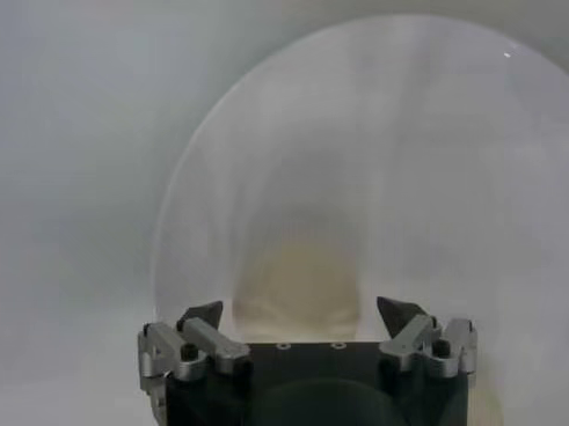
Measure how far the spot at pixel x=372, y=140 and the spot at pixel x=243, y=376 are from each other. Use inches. 6.5 inches.
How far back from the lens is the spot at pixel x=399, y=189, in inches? 9.9 inches.
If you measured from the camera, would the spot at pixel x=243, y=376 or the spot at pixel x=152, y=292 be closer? The spot at pixel x=243, y=376.
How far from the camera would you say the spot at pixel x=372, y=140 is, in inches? 9.7 inches.
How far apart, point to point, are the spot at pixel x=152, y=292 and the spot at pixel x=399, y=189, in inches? 6.6 inches.
